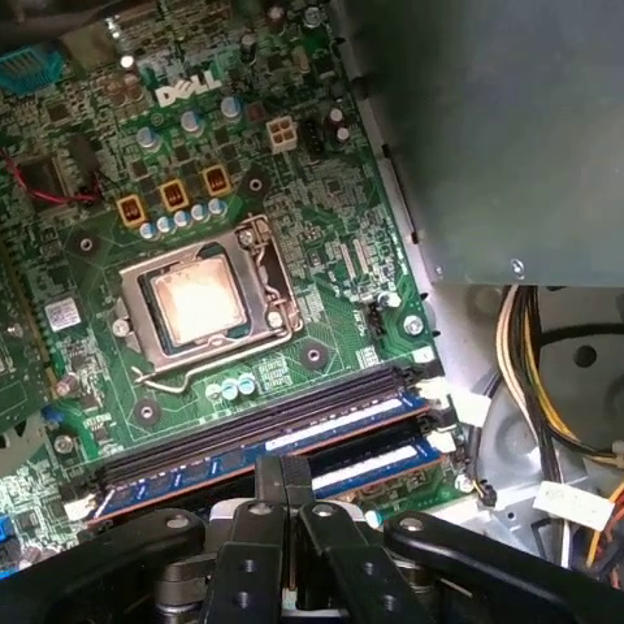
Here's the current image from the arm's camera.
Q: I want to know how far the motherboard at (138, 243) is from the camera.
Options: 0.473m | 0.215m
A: 0.215m
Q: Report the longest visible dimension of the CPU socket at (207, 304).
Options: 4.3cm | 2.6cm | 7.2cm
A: 7.2cm
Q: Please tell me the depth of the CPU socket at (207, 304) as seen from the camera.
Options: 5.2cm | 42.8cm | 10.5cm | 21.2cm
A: 21.2cm
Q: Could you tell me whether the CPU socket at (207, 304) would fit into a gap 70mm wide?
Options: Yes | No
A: Yes
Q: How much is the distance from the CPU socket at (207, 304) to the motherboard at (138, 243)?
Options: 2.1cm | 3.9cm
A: 3.9cm
